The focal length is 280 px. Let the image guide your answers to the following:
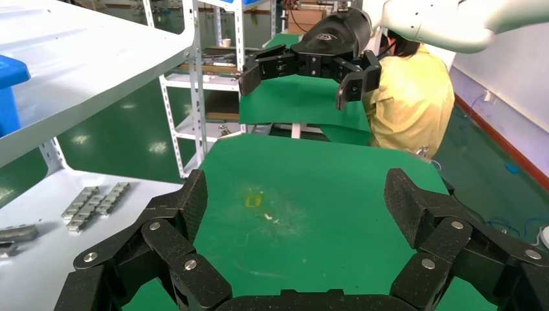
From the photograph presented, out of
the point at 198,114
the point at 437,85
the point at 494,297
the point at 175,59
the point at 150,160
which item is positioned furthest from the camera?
the point at 150,160

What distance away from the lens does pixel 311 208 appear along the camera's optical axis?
0.602m

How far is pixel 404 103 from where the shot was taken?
1440mm

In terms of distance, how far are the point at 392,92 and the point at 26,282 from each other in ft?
5.017

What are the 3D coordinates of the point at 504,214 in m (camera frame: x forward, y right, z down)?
(2.053, 1.684, 0.411)

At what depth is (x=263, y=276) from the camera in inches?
18.28

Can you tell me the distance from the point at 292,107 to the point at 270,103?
0.398 ft

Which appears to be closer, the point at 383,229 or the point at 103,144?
the point at 383,229

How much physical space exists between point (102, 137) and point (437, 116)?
8.413 ft

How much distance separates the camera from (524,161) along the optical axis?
2571mm

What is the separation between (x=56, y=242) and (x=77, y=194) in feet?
0.576

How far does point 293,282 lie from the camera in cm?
45.8

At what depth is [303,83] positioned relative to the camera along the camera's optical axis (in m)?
1.447

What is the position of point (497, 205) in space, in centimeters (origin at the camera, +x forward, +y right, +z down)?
(213.9, 170.5, 35.4)

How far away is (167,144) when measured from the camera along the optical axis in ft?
7.962

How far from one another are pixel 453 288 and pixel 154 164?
7.004ft

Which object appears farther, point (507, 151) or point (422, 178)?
point (507, 151)

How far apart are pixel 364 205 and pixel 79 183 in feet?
2.609

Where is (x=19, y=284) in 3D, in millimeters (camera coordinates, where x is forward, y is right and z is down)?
(551, -504, 246)

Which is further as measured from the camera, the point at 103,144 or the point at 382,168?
the point at 103,144

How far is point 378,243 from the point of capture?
0.535 m

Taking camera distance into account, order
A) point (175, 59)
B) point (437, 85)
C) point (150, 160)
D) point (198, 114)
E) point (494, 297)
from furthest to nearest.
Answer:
point (150, 160), point (437, 85), point (198, 114), point (175, 59), point (494, 297)

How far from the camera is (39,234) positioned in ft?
2.142
